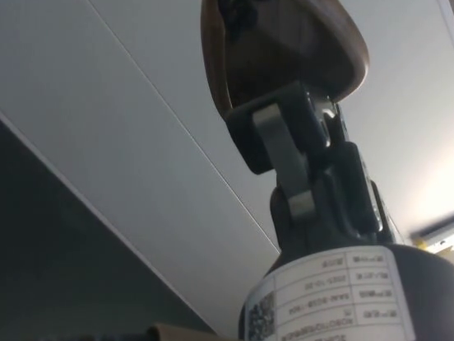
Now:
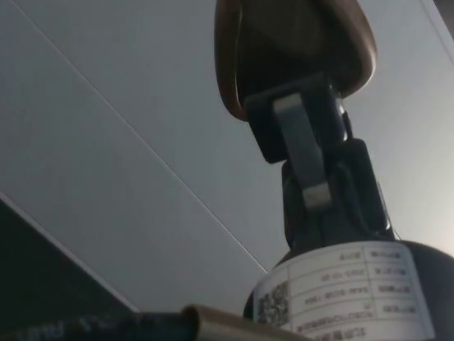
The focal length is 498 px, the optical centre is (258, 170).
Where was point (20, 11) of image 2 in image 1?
out of view
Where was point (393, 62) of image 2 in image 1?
[394, 27]
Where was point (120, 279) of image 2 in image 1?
[112, 211]
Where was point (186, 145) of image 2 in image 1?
[187, 88]
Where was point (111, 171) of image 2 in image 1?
[112, 107]
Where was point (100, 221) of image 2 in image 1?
[98, 154]
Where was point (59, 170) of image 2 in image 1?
[62, 100]
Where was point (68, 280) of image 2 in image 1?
[63, 207]
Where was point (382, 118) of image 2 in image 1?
[377, 81]
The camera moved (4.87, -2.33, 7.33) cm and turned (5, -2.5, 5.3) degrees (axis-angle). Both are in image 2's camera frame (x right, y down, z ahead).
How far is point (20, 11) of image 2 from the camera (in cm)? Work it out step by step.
Match in image 1: out of view, so can't triangulate
Depth by eye ≈ 124.9 cm
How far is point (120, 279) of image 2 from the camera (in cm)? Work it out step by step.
Match in image 1: (112, 211)
Lens distortion: small
Without the rotation = (112, 211) rotated by (-5, 2.5, -5.3) degrees = (140, 267)
Disparity in x = 140 - 120 = 20 px
Pixels from centre = 140 - 258 = -118 px
Depth = (focal length × move right - pixels from centre × move ahead) / disparity = (498 × 4.87 - (-118) × 7.33) / 20 = (2425.26 - (-864.94)) / 20 = 3290.2 / 20 = 164.5 cm
